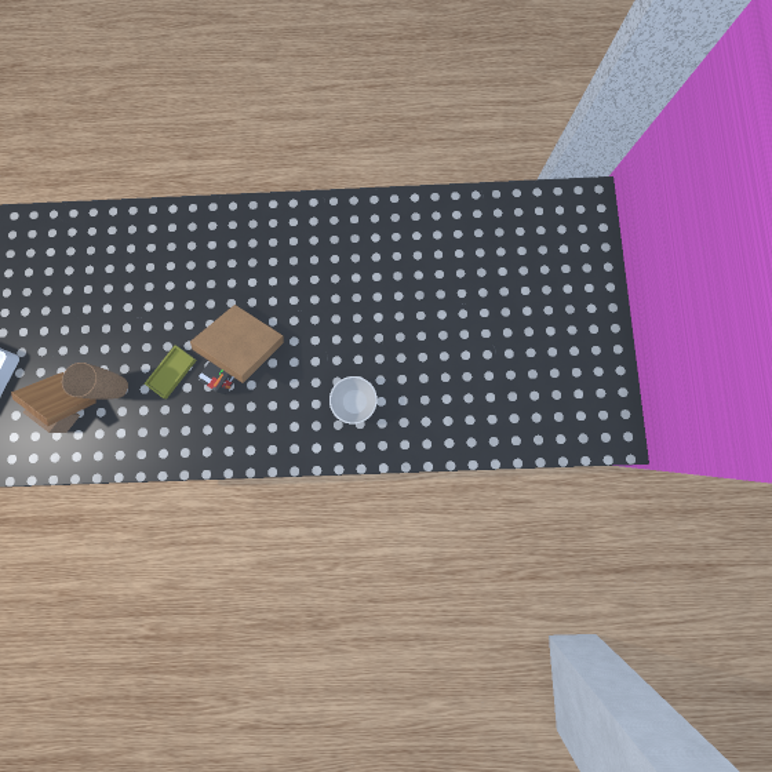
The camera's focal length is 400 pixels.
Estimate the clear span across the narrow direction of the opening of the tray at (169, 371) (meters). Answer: 0.04 m.
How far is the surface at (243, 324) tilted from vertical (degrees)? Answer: 64°.
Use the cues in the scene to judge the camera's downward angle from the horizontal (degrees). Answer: 82°.
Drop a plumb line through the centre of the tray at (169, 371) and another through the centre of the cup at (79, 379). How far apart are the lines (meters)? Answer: 0.11 m.
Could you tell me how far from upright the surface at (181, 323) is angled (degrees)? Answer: 90°.
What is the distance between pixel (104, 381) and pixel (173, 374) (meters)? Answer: 0.11 m.
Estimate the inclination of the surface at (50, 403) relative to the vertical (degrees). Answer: 42°.
